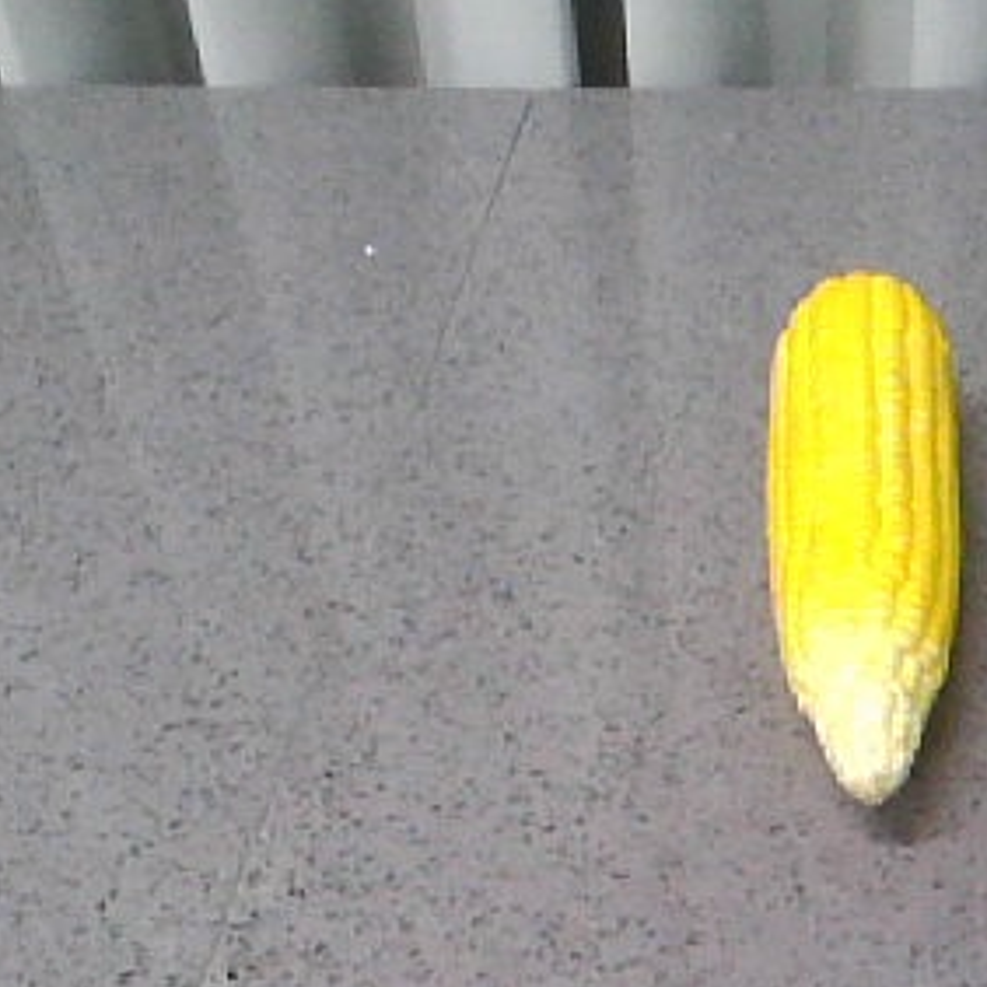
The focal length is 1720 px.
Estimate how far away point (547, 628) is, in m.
0.44
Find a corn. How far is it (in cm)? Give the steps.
Position in the image: (862, 442)
Edges: (771, 539), (960, 539)
Size in pixels = 960 - 771 = 189 px
True size: about 4.5 cm
Depth = focal length * true size / size in pixels = 1720 * 4.5 / 189 = 41.0 cm
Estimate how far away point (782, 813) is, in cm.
39.0
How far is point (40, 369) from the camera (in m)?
0.54
